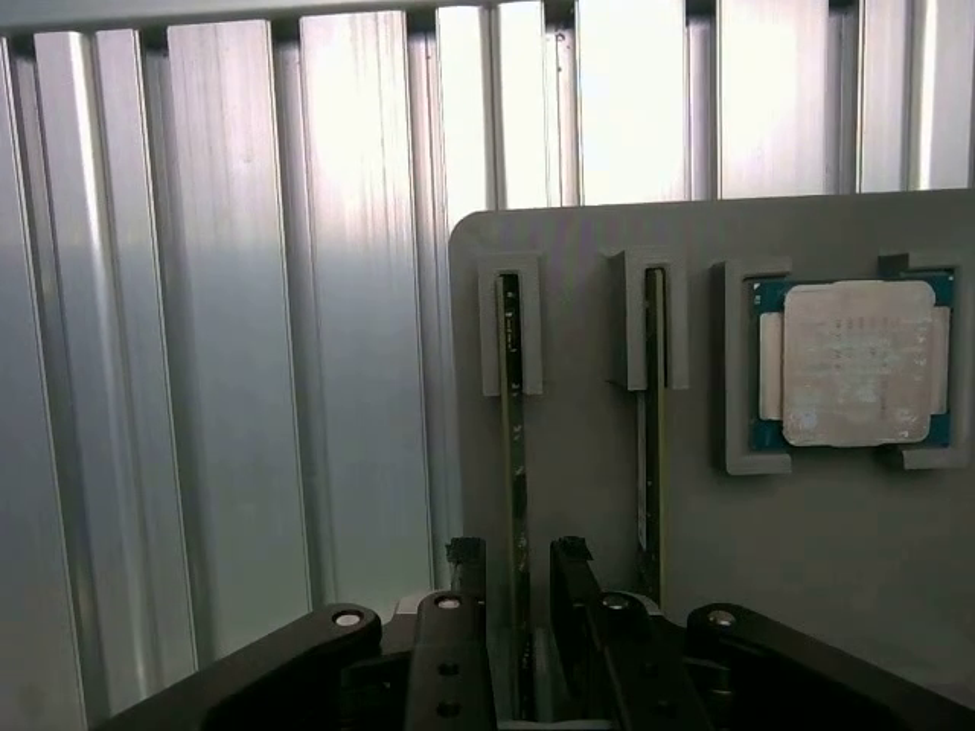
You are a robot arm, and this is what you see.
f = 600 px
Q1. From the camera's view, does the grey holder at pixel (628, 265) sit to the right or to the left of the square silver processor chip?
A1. left

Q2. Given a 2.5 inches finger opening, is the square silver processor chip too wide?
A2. No

